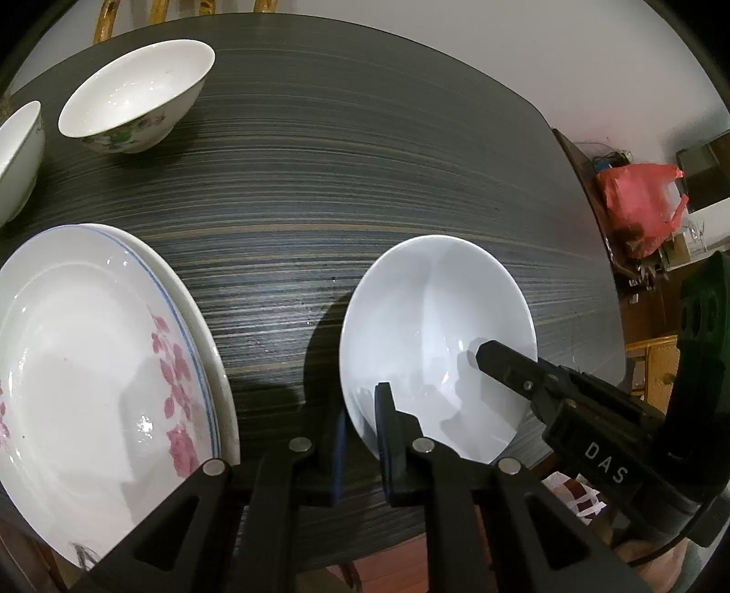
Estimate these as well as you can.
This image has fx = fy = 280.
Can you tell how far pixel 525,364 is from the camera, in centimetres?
About 13.2 centimetres.

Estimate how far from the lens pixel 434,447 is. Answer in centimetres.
Pixel 434,447 sits about 7.5 centimetres away.

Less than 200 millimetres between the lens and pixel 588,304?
no

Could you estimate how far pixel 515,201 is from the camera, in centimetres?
The depth is 25.1 centimetres.

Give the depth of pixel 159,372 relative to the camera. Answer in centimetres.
Estimated at 10.4 centimetres.

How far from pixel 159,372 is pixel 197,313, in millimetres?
Somewhere around 39 millimetres.

